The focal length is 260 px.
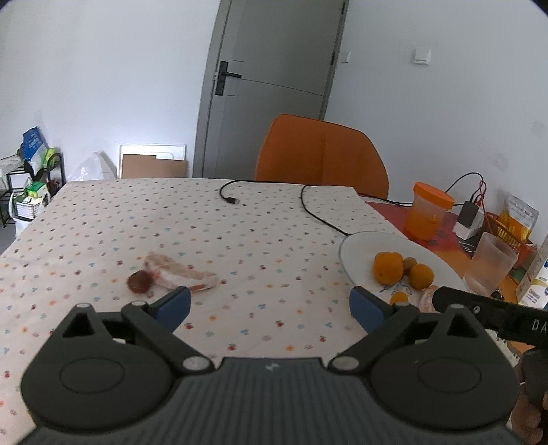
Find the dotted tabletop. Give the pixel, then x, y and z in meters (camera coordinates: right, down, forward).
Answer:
[240, 246], at (-0.044, 0.025, 0.344)

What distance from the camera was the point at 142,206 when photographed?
389mm

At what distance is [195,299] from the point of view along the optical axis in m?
0.249

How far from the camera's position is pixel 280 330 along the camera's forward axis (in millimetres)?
234

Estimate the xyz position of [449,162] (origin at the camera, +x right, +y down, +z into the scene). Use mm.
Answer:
(712, -269, 824)

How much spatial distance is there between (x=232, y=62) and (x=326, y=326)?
5.387 feet

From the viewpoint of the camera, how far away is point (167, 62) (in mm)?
1252

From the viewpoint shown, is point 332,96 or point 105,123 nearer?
point 105,123

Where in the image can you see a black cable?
[303, 206]

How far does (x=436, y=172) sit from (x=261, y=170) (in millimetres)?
748

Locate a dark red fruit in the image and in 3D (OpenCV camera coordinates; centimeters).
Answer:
(139, 281), at (-13.5, 5.4, 22.9)

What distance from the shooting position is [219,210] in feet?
1.384

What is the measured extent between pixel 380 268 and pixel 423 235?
27.7cm

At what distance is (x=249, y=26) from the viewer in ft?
4.119

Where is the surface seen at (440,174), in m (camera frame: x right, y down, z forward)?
(0.694, -0.224, 0.875)

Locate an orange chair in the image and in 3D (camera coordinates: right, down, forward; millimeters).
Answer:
[322,154], at (166, -248, 817)

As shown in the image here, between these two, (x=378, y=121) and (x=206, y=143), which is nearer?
(x=378, y=121)

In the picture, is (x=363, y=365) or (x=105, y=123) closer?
(x=363, y=365)

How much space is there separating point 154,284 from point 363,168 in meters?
0.777

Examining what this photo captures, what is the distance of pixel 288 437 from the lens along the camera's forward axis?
0.118ft

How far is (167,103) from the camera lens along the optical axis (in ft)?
4.585
